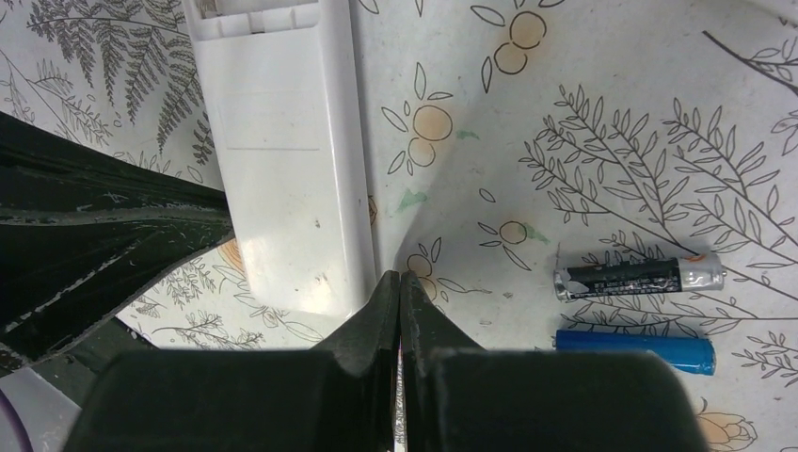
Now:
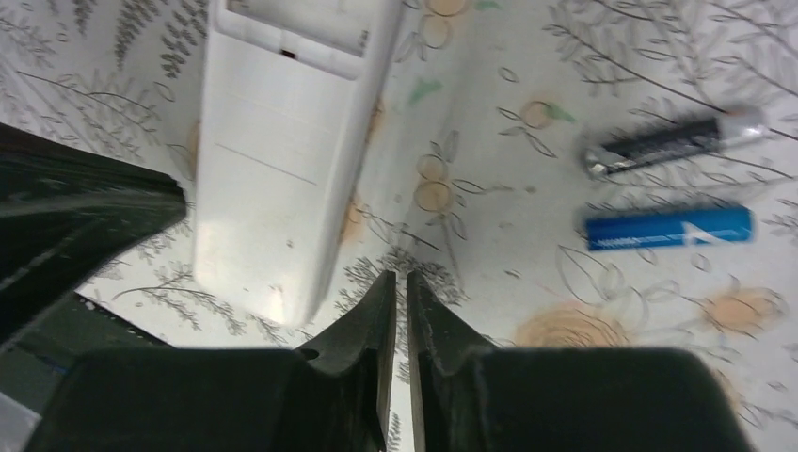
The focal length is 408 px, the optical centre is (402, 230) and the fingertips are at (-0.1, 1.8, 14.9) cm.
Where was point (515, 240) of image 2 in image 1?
[494, 336]
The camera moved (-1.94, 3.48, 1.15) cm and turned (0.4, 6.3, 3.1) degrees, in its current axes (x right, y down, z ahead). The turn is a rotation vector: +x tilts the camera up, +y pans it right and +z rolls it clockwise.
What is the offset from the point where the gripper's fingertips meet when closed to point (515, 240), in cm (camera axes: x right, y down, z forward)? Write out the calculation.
Same point in image 1: (494, 336)
Lens distortion: small
Without the rotation = (494, 336) rotated by (-0.4, -6.3, -3.1) degrees = (453, 333)
Disparity in y = 333 − 240 = 93 px
Pixels from centre = 333 − 230 = 103 px
Depth = (focal length × move down − pixels from centre × move ahead) ÷ disparity = (408 × 3.48 − 103 × 1.15) ÷ 93 = (1419.84 − 118.45) ÷ 93 = 1301.39 ÷ 93 = 14.0 cm
Right of the camera = (x − centre x) × depth ÷ focal length = (515 − 402) × 14.0 ÷ 408 = 3.9 cm
Down from the camera = (y − centre y) × depth ÷ focal length = (240 − 230) × 14.0 ÷ 408 = 0.3 cm
From the fingertips = (right, down, depth) − fingertips = (3.9, 0.3, 14.0) − (-0.1, 1.8, 14.9) = (4.0, -1.5, -0.9) cm
If I closed now, would that point be between the fingertips? maybe
